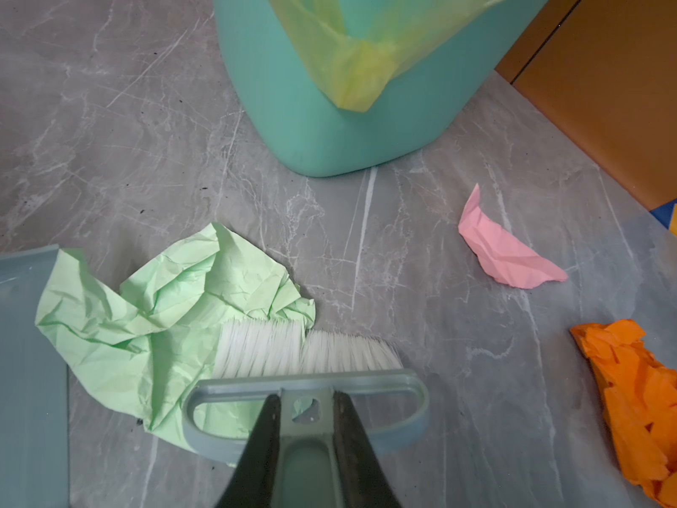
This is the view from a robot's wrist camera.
1. Which is at a greater distance from the camera, the surface at (465, 296) or the surface at (101, 329)?
the surface at (465, 296)
2. Which has more distance from the camera: the surface at (131, 84) or the surface at (55, 462)?
the surface at (131, 84)
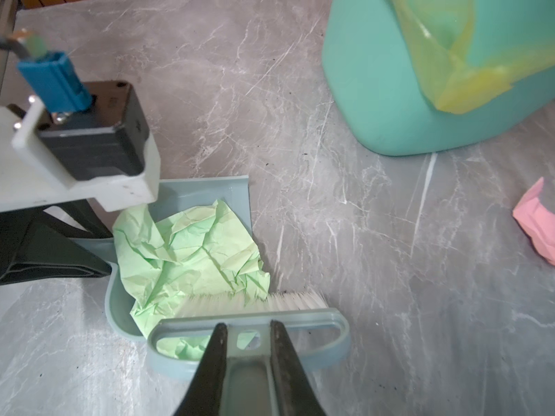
3. Which is at a greater distance from the camera, the surface at (520, 337) or the surface at (134, 79)?
the surface at (134, 79)
4. Which has more distance from the camera: the surface at (65, 88) or the surface at (285, 190)?
the surface at (285, 190)
